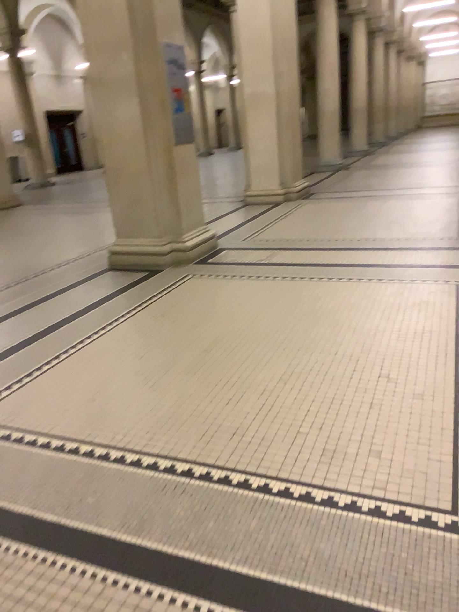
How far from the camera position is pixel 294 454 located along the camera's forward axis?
6.71 feet

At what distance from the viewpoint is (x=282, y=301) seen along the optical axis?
12.6 feet

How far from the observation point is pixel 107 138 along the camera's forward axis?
485 centimetres

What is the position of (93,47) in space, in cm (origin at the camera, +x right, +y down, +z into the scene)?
(-124, -230, 462)

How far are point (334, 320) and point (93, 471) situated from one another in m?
1.89

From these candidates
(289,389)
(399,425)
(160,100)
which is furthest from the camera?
(160,100)

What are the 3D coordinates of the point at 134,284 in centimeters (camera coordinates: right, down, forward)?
(-87, -14, 464)

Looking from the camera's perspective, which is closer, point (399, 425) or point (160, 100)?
point (399, 425)

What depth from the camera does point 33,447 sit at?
7.53ft

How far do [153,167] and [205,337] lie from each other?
232 centimetres

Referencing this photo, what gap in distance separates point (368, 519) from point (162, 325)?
220 cm

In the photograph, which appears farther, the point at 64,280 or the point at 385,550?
the point at 64,280

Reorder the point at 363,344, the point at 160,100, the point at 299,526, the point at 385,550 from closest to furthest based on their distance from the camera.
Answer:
the point at 385,550
the point at 299,526
the point at 363,344
the point at 160,100

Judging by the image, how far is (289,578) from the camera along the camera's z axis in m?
1.49

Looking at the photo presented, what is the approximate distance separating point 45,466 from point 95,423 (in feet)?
1.11

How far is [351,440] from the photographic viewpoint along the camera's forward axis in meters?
2.10

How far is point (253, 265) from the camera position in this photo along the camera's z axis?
4.87 m

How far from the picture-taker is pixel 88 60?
470cm

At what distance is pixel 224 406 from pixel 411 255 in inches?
113

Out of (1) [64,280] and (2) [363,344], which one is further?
(1) [64,280]

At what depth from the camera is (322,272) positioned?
448cm

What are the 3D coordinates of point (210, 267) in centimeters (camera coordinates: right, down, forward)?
(-18, -31, 491)

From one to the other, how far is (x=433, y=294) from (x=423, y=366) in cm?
117
